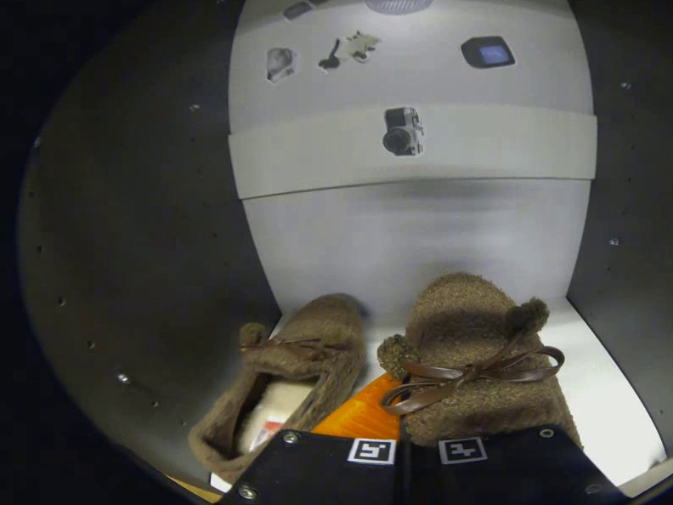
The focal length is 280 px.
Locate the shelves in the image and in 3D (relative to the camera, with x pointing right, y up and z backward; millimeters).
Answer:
(543,145), at (161, 104, -165)

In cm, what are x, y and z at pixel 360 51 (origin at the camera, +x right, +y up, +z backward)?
(0.4, 18.8, -17.1)

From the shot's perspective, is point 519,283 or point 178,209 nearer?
point 178,209

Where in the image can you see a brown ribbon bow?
(471,376)

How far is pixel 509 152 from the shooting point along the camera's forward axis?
0.177 meters

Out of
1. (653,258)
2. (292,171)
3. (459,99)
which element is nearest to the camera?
(653,258)

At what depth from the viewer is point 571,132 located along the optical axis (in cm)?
14.9

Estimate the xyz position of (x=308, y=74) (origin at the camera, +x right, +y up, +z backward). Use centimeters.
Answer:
(-3.7, 16.9, -19.0)

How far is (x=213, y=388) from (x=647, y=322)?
1.118 feet

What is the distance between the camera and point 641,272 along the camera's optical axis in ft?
0.357

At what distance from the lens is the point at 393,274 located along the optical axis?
257 millimetres

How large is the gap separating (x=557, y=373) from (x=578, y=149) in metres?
0.227

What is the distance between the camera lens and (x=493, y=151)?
0.595ft

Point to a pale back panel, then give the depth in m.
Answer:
(415, 230), 0.231 m

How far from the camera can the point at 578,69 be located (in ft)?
0.383

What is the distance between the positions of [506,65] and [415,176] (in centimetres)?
13.9

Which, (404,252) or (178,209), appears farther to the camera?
(404,252)

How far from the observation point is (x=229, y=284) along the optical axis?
23.7 cm

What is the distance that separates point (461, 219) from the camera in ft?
0.706

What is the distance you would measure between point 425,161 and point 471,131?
0.047m
